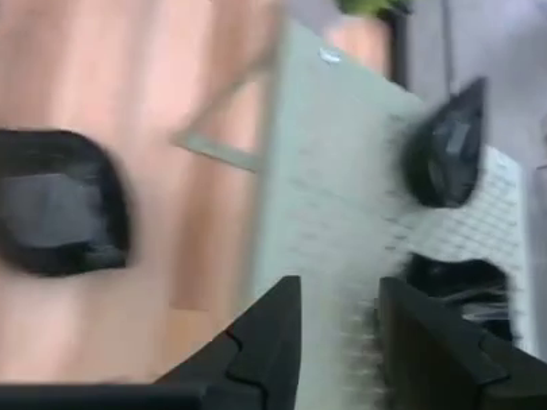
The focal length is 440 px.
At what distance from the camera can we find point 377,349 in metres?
0.21

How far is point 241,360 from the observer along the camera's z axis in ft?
0.21

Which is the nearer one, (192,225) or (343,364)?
(343,364)

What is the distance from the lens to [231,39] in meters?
0.40

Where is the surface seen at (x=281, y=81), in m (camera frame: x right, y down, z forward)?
(0.004, -0.060, 0.215)

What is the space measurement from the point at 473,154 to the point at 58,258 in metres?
0.25

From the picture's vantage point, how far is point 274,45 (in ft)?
0.75

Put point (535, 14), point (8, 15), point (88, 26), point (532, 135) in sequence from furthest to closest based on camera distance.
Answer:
point (535, 14) → point (532, 135) → point (88, 26) → point (8, 15)

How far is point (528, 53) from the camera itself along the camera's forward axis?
3225 mm

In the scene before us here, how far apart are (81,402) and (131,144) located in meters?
0.31

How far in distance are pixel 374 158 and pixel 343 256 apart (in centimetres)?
6.5

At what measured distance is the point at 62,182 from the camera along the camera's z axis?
26.9 cm

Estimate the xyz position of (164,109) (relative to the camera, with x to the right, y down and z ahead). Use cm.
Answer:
(-8.4, -7.4, 34.8)

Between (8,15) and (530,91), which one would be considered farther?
(530,91)

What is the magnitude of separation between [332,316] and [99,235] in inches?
6.14

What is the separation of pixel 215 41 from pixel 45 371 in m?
0.29

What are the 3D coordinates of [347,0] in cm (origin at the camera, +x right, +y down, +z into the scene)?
(6.3, -17.3, 37.3)

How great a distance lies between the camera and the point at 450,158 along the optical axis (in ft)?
0.80

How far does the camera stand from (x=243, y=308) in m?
0.17

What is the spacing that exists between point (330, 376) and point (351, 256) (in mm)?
58

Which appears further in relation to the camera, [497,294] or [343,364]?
[497,294]

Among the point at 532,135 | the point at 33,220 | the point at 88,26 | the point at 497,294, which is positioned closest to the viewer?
the point at 497,294

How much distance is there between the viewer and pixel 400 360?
0.09 meters
